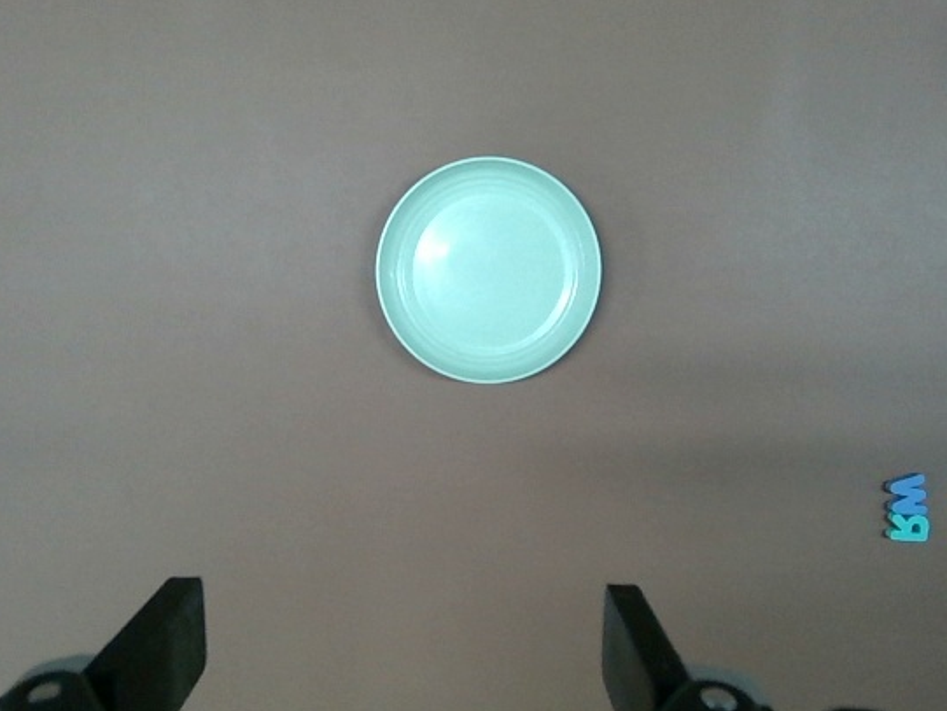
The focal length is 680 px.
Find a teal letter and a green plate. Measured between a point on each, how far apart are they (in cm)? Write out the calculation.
Teal letter: at (907, 527), depth ≈ 63.4 cm
Green plate: at (487, 256), depth ≈ 62.1 cm
Offset in the image plane ≈ 47.1 cm
Depth offset = 63.4 − 62.1 = 1.3 cm
Distance = √(offset in the image plane² + depth offset²) = √(47.1² + 1.3²) = 47.1 cm
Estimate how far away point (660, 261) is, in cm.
61.8
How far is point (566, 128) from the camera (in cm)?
60.9
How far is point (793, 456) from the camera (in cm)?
63.4
